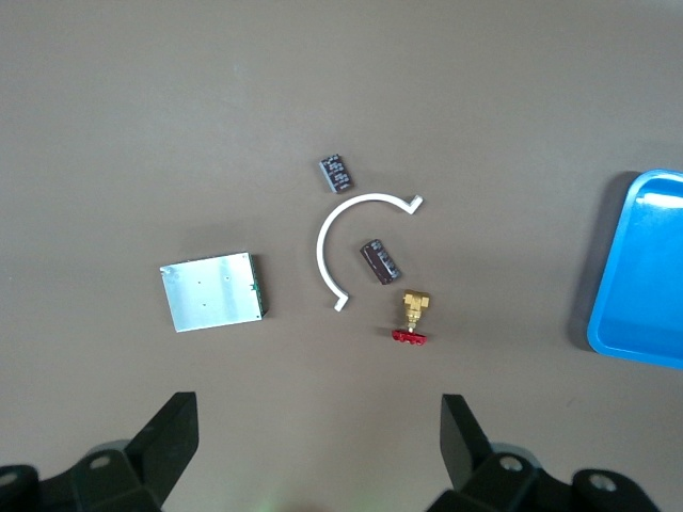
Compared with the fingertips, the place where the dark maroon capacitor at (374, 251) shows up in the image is higher.
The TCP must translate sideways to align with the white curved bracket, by 98 mm to the right.
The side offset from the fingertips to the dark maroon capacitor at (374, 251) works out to 50 mm to the right.
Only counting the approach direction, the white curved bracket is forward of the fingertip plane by 415 mm.
